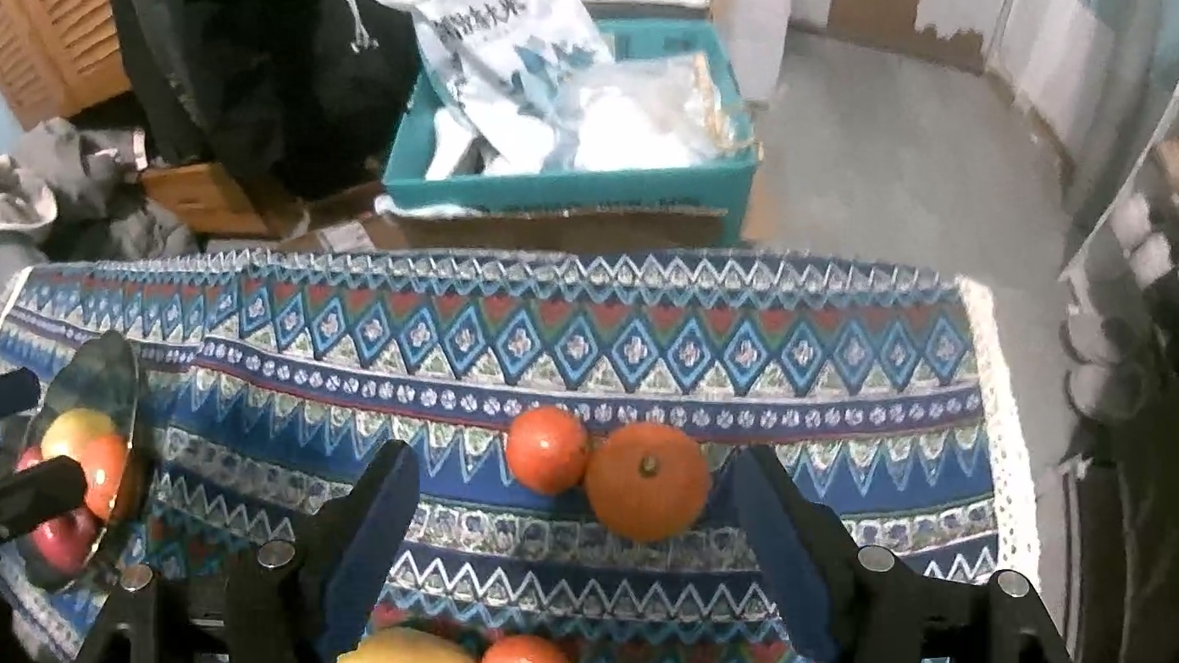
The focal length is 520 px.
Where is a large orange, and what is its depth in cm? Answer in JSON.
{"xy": [645, 483], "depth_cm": 24.0}
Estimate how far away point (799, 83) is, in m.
1.092
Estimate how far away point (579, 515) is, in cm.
28.3
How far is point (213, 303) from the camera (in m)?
0.377
